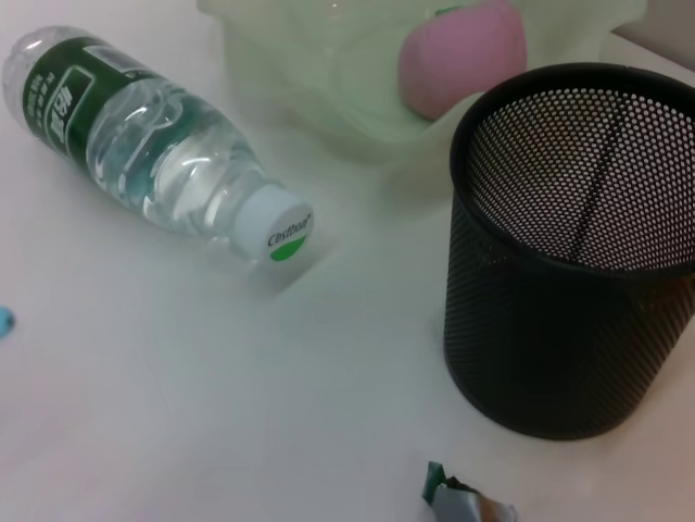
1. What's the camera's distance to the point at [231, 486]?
Looks like 23.8 centimetres.
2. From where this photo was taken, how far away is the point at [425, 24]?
That's 32.9 centimetres.
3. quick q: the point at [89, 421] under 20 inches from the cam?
Yes
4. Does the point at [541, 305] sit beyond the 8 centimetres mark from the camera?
Yes
